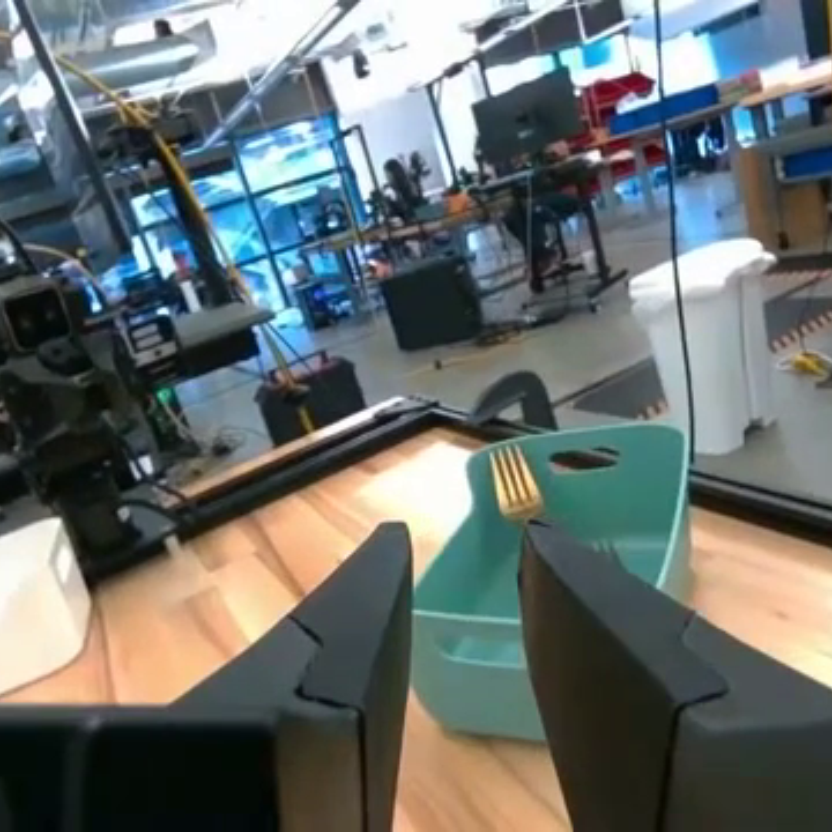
Q: The gold fork at (516, 493), left of the hand or right of it?
A: right
Q: Is the gripper going to be short of the gold fork at (516, 493) even after moving 0.21 meters in the direction it points? Answer yes or no.
A: yes
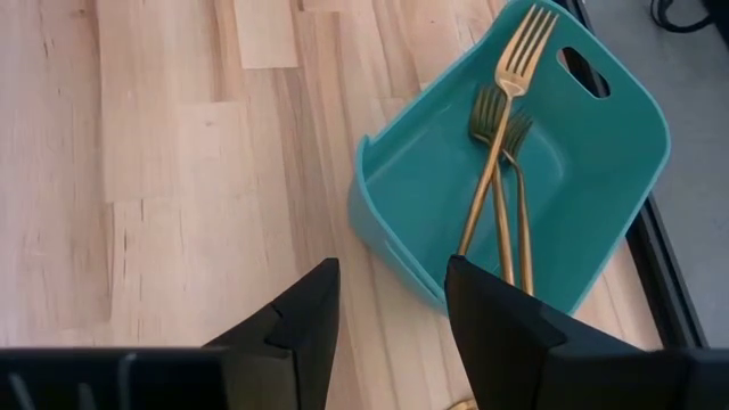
Q: The teal bin at (594, 154), left of the hand or right of it?
A: right
Q: Is the gripper going to be short of the teal bin at (594, 154) even after moving 0.4 meters in the direction it points? Answer yes or no.
A: no
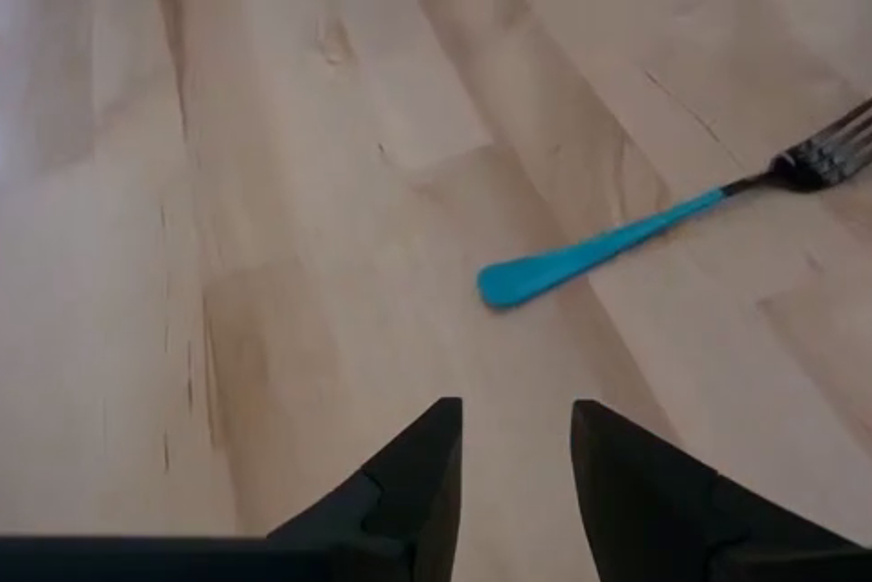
Q: The fork at (822, 162), left of the hand or right of it?
A: right
Q: Is the gripper going to be short of the handle at (515, 280) even after moving 0.06 meters in the direction it points? Answer yes or no.
A: yes
